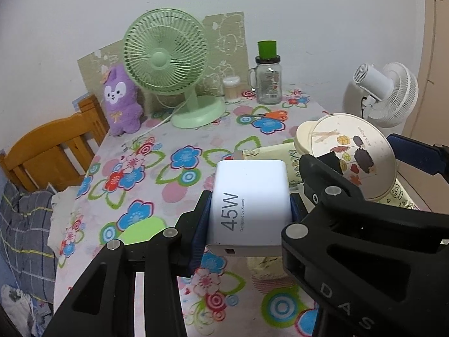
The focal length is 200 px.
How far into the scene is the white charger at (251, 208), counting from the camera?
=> 0.100 meters or so.
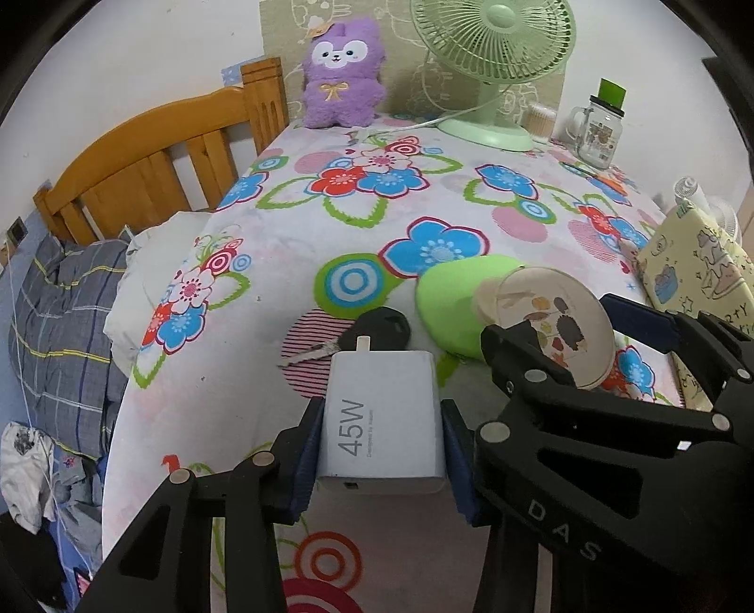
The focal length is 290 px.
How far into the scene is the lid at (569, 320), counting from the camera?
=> 0.121 meters or so.
